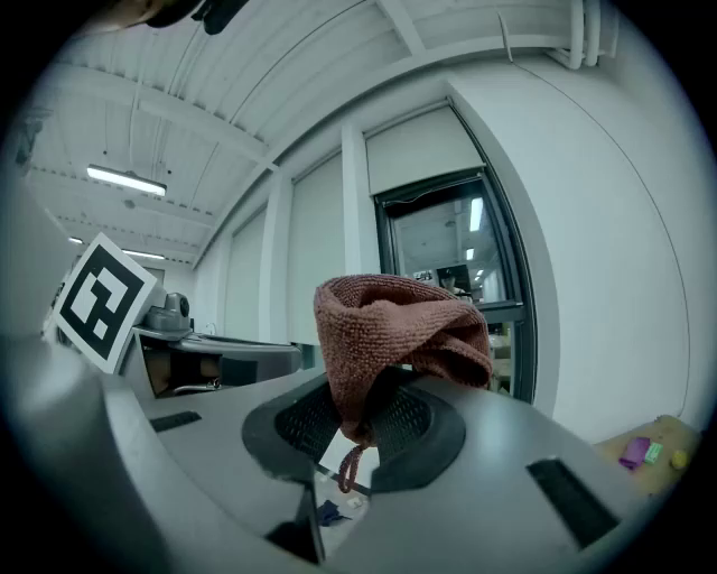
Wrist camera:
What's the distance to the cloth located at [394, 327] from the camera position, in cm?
7.2
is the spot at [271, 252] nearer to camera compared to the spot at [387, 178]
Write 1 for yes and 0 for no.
0
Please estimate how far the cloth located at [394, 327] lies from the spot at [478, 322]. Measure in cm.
5.7
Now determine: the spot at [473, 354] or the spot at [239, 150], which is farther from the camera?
spot at [239, 150]
